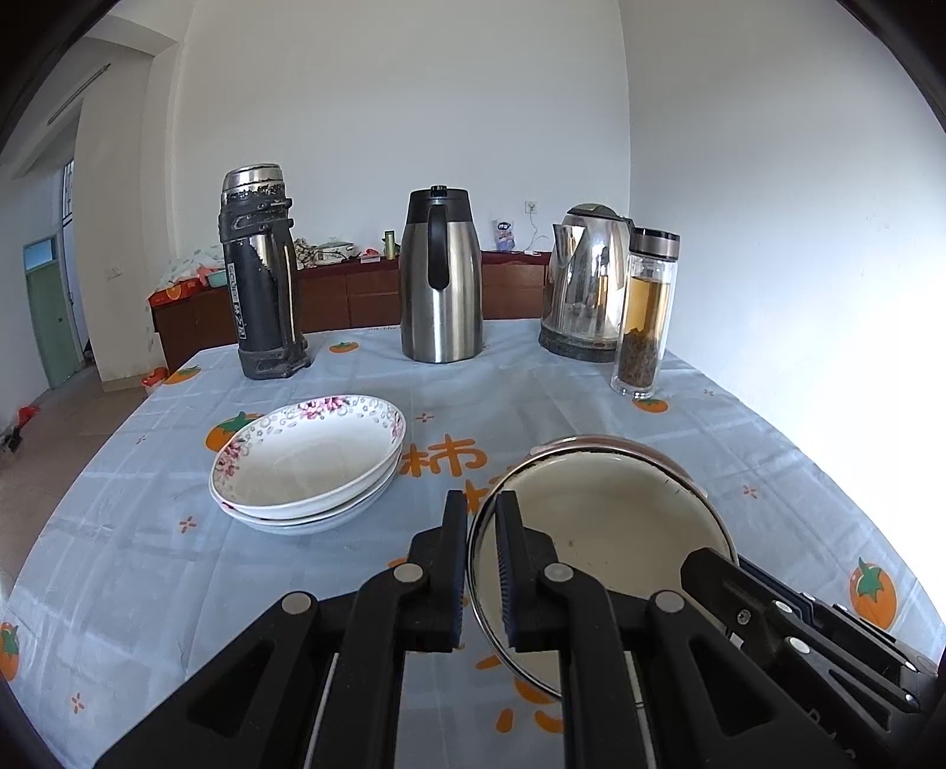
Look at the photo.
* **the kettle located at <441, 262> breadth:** 12 cm
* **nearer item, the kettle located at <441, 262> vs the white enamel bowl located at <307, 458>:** The white enamel bowl
